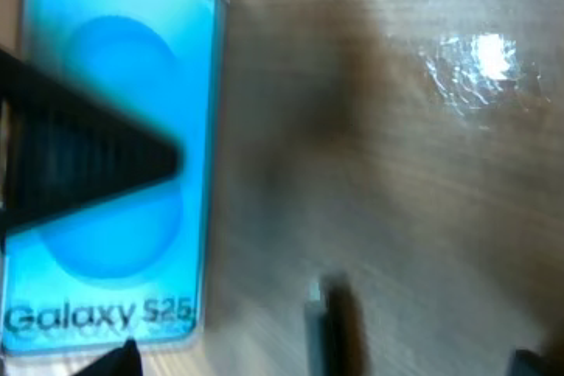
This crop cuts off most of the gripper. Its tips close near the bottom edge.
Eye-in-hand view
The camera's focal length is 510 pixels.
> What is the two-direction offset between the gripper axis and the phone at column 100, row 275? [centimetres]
7.9 cm left, then 3.0 cm down
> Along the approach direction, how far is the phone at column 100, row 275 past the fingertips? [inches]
around 3.0 in
